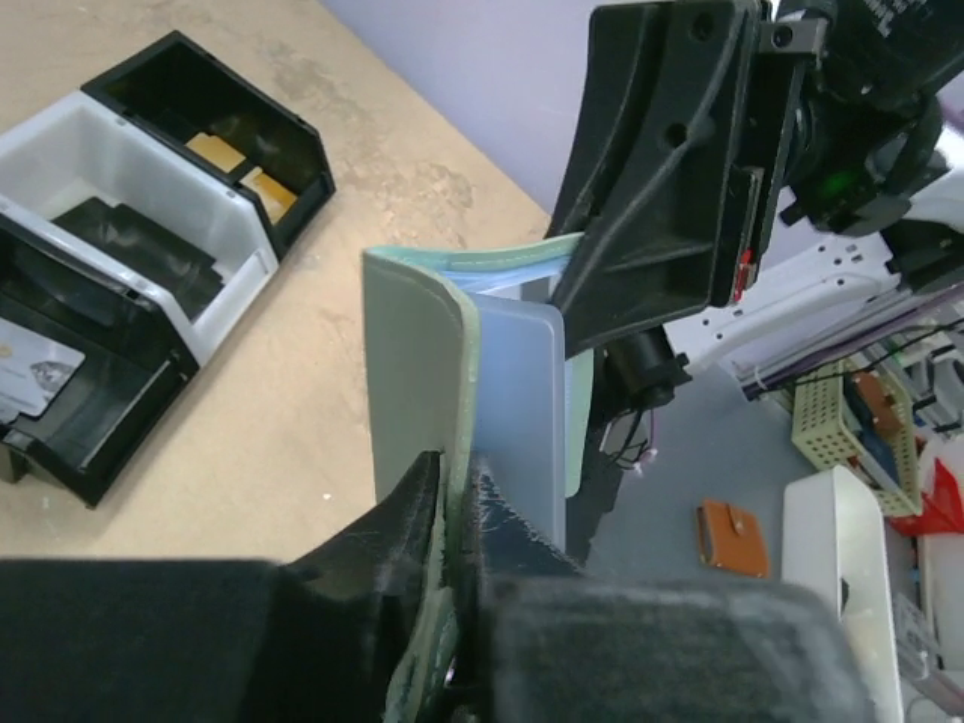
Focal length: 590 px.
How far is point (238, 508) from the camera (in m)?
0.434
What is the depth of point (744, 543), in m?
0.704
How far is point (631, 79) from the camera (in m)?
0.190
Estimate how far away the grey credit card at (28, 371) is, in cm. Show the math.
Real size: about 5.4 cm
Endpoints: (13, 409), (43, 337)
Size in pixels = sqrt((43 - 13)^2 + (409 - 337)^2) = 78 px
Depth = focal length * real size / size in pixels = 590 * 5.4 / 78 = 40.8 cm
